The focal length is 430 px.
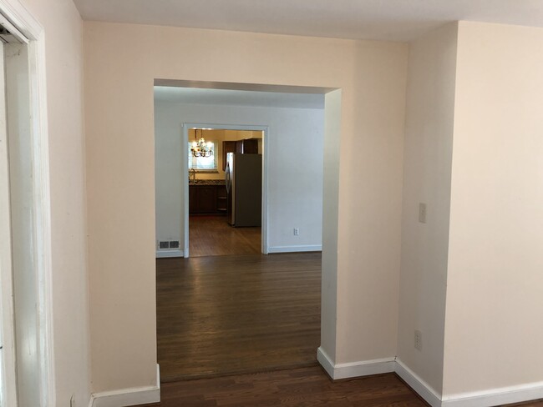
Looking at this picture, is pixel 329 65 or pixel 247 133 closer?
pixel 329 65

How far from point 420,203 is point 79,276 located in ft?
6.79

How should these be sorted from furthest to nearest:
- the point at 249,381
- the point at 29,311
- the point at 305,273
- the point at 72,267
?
the point at 305,273 → the point at 249,381 → the point at 72,267 → the point at 29,311

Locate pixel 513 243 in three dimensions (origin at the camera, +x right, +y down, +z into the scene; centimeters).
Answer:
(147, 25, 262)

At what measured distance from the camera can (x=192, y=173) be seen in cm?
1256

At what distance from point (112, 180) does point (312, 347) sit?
6.81 ft

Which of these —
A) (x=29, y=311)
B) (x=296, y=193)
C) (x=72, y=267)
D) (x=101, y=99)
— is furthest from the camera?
(x=296, y=193)

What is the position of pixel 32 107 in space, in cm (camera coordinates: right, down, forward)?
(-82, -33, 147)

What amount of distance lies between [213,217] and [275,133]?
5.22 meters

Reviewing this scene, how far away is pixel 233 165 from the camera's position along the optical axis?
9.84 m

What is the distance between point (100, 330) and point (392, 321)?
6.39 ft

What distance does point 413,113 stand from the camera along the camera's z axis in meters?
2.83

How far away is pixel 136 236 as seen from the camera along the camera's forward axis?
2.59 metres

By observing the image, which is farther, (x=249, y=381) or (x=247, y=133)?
(x=247, y=133)

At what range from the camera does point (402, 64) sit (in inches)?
114

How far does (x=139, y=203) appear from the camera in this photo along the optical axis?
2.57m

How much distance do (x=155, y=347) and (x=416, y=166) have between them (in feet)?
6.64

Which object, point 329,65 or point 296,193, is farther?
point 296,193

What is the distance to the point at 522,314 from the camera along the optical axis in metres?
2.68

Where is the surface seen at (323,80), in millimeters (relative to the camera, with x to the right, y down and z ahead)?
(339, -800, 2797)

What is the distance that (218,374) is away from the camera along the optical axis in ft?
10.0

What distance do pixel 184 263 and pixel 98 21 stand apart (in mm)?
4422

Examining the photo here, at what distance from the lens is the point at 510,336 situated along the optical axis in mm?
2682
